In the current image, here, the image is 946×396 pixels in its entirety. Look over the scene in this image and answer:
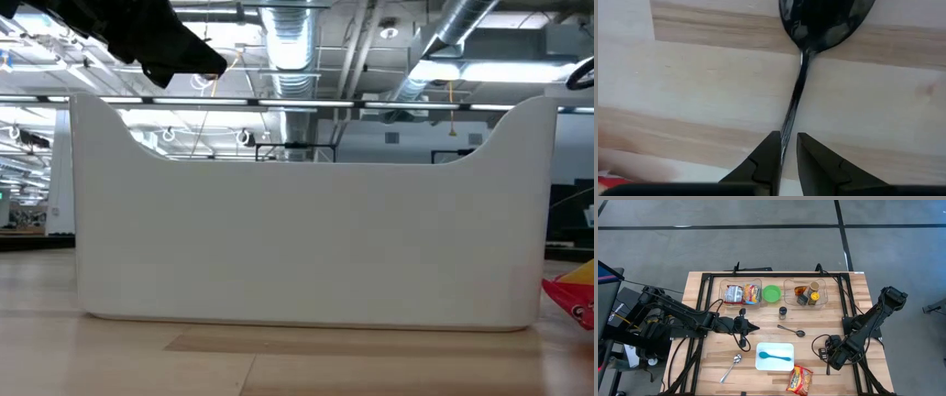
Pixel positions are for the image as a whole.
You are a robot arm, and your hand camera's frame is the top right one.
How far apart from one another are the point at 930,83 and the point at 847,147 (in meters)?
0.06

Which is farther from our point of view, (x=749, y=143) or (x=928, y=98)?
(x=749, y=143)

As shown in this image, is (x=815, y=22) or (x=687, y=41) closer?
(x=815, y=22)

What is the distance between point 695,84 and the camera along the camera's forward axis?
0.14 meters

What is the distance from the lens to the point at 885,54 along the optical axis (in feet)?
0.38

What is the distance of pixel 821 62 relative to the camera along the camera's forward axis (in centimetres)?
12.2

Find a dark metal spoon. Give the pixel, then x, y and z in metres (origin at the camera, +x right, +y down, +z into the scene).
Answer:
[822, 13], at (0.025, -0.041, 0.103)

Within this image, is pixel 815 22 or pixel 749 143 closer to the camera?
pixel 815 22

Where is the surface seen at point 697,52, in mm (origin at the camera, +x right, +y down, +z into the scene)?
(-46, -28, 129)

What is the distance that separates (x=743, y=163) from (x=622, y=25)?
0.12 metres

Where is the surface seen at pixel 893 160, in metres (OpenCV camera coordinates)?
(0.081, 0.042, 0.139)

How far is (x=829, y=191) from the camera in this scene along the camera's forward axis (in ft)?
0.20

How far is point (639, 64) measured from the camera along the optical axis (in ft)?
0.45

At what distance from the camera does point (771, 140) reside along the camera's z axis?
91 millimetres

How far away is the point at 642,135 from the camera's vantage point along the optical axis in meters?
0.16

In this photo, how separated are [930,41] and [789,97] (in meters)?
0.08

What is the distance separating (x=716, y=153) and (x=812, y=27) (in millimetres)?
110

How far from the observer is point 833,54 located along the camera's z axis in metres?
0.12
